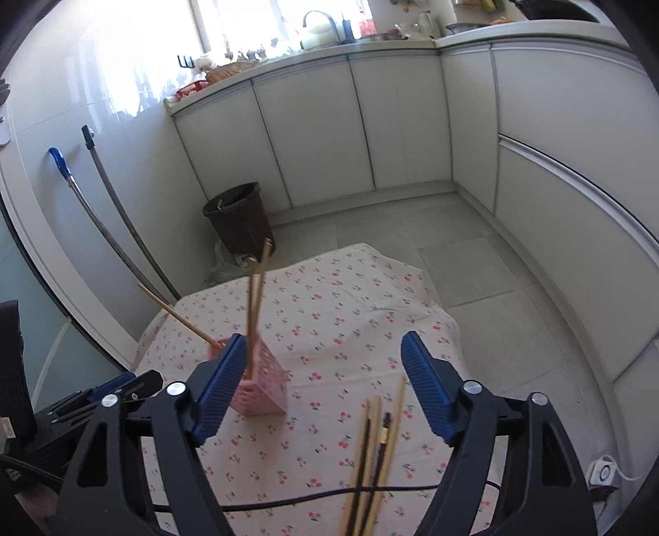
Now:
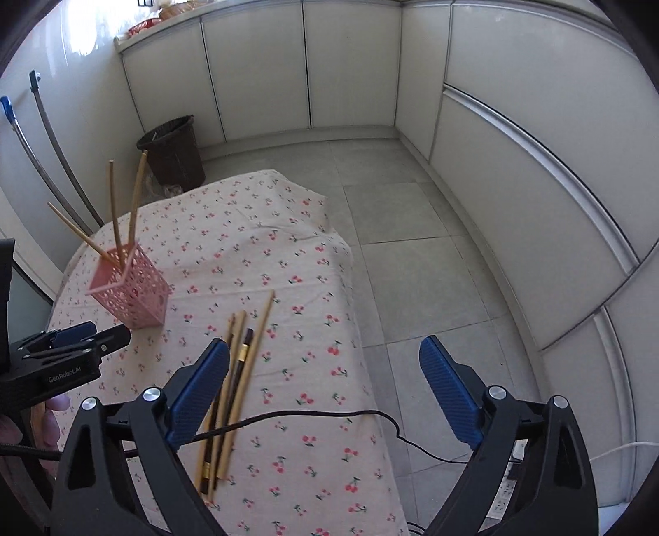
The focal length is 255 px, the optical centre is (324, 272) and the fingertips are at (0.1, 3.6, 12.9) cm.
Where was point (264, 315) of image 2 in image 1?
[399, 398]
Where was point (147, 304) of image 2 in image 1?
[273, 396]
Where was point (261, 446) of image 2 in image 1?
[405, 514]
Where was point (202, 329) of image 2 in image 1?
[333, 416]
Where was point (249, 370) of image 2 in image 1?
[391, 450]
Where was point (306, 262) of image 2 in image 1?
[428, 342]
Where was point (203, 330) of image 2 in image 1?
[335, 417]
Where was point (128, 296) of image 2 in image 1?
[256, 391]
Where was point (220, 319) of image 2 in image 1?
[353, 405]
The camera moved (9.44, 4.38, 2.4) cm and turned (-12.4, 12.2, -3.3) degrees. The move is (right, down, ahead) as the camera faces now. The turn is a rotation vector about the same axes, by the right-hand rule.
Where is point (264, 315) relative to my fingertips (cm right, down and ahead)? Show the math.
Same point in image 1: (399, 398)
Lens distortion: too large to triangulate
Depth ≈ 29.9 cm
Right of the camera ≈ -7.3 cm
Down from the camera ≈ 5.2 cm
Offset = (right, down, depth) - fingertips = (-7.3, 5.2, 29.9) - (0.1, 3.6, 12.9) = (-7.4, 1.6, 17.0) cm
Between the fingers? no
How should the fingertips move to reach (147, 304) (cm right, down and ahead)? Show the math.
Same point in image 1: (273, 396)
Lens distortion: too large to triangulate
Depth ≈ 26.4 cm
Right of the camera ≈ -22.5 cm
Down from the camera ≈ 4.1 cm
Offset = (right, down, depth) - fingertips = (-22.5, 4.1, 26.4) - (0.1, 3.6, 12.9) = (-22.6, 0.5, 13.5) cm
Between the fingers? no
